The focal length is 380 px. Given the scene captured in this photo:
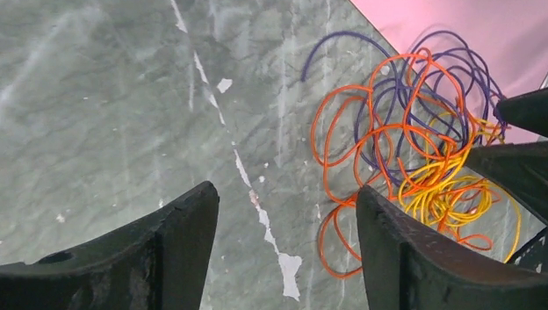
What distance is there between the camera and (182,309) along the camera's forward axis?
10.8cm

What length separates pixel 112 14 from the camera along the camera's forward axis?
0.604 feet

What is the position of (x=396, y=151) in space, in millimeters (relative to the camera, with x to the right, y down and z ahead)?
(89, -3, 269)

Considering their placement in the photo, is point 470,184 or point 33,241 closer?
point 33,241

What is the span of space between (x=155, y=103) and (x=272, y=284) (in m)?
0.135

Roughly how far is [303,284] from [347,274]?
0.035 metres

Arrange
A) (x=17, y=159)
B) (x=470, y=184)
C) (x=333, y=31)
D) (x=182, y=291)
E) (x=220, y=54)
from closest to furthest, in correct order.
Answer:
(x=182, y=291)
(x=17, y=159)
(x=220, y=54)
(x=333, y=31)
(x=470, y=184)

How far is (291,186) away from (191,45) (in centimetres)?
10.3

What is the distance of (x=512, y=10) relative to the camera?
0.290 metres

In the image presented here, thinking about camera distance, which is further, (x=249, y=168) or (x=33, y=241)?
(x=249, y=168)

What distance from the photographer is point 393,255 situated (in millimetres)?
87

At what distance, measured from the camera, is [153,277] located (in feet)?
0.282

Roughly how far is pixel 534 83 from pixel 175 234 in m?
0.346

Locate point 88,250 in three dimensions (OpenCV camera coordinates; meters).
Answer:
(-0.040, 0.021, 0.085)

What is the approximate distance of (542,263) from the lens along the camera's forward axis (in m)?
0.377

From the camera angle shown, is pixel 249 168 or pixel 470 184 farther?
pixel 470 184

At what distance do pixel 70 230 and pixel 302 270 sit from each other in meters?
0.140

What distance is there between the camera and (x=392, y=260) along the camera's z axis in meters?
0.087

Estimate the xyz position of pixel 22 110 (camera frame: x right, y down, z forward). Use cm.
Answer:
(-11.3, -2.0, 17.8)

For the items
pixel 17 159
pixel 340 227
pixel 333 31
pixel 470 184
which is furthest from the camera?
pixel 470 184

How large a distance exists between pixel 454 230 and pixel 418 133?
9.8cm

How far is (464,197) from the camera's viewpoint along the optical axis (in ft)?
1.000

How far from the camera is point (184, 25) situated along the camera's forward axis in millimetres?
198
